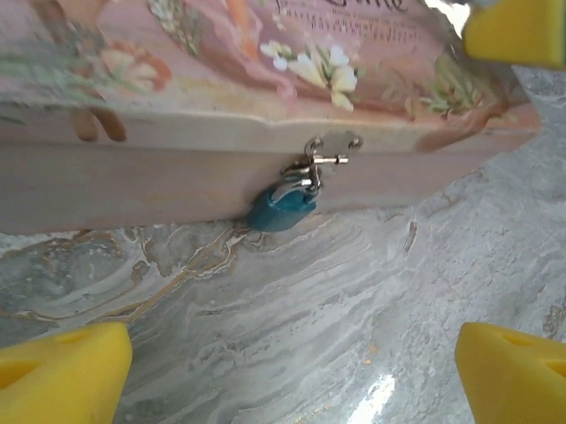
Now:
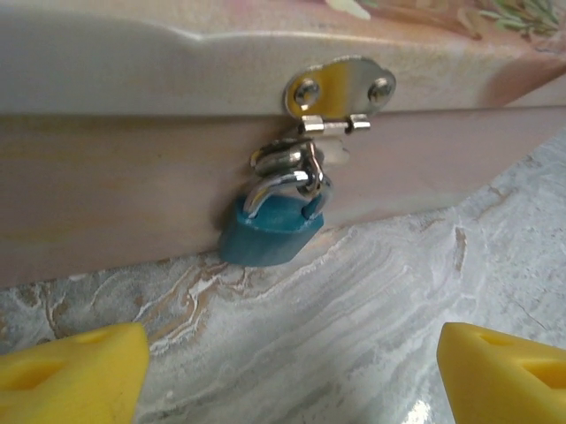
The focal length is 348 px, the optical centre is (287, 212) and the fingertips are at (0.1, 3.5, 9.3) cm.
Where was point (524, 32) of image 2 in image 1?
[445, 112]
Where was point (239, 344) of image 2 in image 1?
[255, 279]
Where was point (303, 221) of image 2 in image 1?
[303, 205]
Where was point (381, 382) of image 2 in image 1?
[342, 314]
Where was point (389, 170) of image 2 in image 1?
[362, 180]
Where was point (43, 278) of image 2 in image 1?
[138, 224]
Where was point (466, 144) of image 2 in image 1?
[413, 169]
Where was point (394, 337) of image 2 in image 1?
[355, 289]
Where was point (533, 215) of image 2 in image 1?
[472, 219]
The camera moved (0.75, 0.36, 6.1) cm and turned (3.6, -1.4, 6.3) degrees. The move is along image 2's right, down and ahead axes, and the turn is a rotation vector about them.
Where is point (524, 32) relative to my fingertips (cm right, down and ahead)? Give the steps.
Match in image 1: (445, 112)
Lens distortion: small
Corrected for the turn = (445, 112) rotated by (-3.6, 1.4, -6.3) degrees = (442, 117)
Disparity in y = 117 - 32 = 85 px
Pixels from centre = 117 - 212 = -95 px
Depth = (focal length * move down - pixels from centre * move ahead) / disparity = (348 * 0.36 - (-95) * 6.1) / 85 = (125.28 - (-579.5)) / 85 = 704.78 / 85 = 8.3 cm
Right of the camera = (x - centre x) * depth / focal length = (524 - 287) * 8.3 / 348 = 5.7 cm
Down from the camera = (y - centre y) * depth / focal length = (32 - 212) * 8.3 / 348 = -4.3 cm
From the fingertips = (right, down, depth) - fingertips = (5.7, -4.3, 8.3) - (0.1, 3.5, 9.3) = (5.6, -7.8, -1.0) cm
Between the fingers? no
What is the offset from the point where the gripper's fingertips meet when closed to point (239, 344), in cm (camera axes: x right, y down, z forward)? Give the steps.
Match in image 1: (255, 279)
Lens distortion: small
Corrected for the turn = (255, 279) rotated by (-3.6, 1.4, -6.3) degrees = (272, 305)
Disparity in y = 305 - 344 = -39 px
Pixels from centre = 305 - 212 = 93 px
Depth = (focal length * move down - pixels from centre * move ahead) / disparity = (348 * 0.36 - 93 * 6.1) / (-39) = (125.28 - 567.3) / (-39) = -442.02 / (-39) = 11.3 cm
Right of the camera = (x - centre x) * depth / focal length = (239 - 287) * 11.3 / 348 = -1.6 cm
Down from the camera = (y - centre y) * depth / focal length = (344 - 212) * 11.3 / 348 = 4.3 cm
From the fingertips = (right, down, depth) - fingertips = (-1.6, 4.3, 11.3) - (0.1, 3.5, 9.3) = (-1.7, 0.8, 2.0) cm
Between the fingers? maybe
